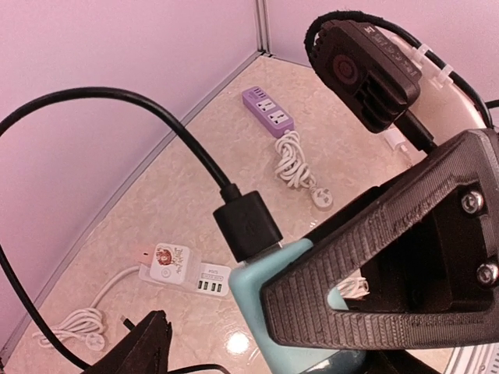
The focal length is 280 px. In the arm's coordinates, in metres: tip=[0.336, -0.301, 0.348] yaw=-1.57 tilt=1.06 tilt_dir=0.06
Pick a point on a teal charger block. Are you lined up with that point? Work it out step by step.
Teal charger block: pixel (284, 360)
Spot straight below the gripper: (253, 323)
Offset right in the picture ≈ 0.011 m
Offset up in the picture ≈ -0.014 m
Picture right, in the arm's axes = (cos(yaw), sin(yaw)) = (cos(-1.57), sin(-1.57)) = (0.001, -1.000)
Picture up, in the arm's axes = (-sin(yaw), cos(yaw)) = (1.000, 0.001)
Move = offset right × picture right + offset up × picture up = 0.011 × (0.001, -1.000) + (-0.014) × (1.000, 0.001) = (-0.014, -0.011) m
New position = tip + move = (0.336, -0.301) + (-0.014, -0.011) = (0.322, -0.312) m
Distance to move = √((-0.014)² + (-0.011)²) = 0.018 m
Lined up (within 0.02 m)? 0.018 < 0.02, so yes
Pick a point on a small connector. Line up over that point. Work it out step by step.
Small connector: pixel (246, 224)
Spot straight below the gripper: (253, 323)
Offset right in the picture ≈ 0.002 m
Offset up in the picture ≈ 0.023 m
Picture right, in the arm's axes = (cos(yaw), sin(yaw)) = (cos(-1.57), sin(-1.57)) = (0.001, -1.000)
Picture up, in the arm's axes = (-sin(yaw), cos(yaw)) = (1.000, 0.001)
Move = offset right × picture right + offset up × picture up = 0.002 × (0.001, -1.000) + 0.023 × (1.000, 0.001) = (0.023, -0.002) m
New position = tip + move = (0.336, -0.301) + (0.023, -0.002) = (0.359, -0.303) m
Distance to move = √(0.023² + (-0.002)²) = 0.023 m
Lined up already (within 0.02 m)? 0.023 ≥ 0.02, so no
